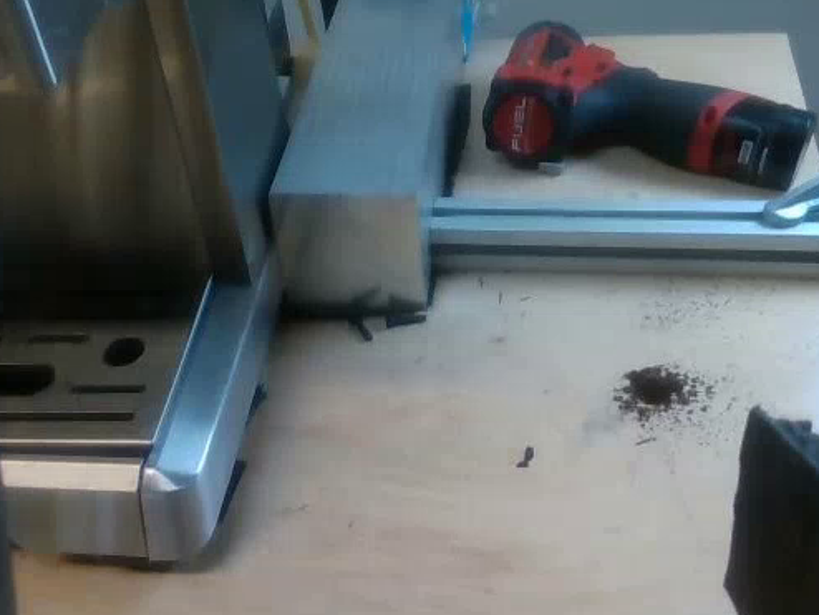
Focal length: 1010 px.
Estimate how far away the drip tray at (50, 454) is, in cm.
49.3
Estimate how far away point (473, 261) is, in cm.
58.2
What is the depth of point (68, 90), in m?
0.455
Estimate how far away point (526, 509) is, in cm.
46.0
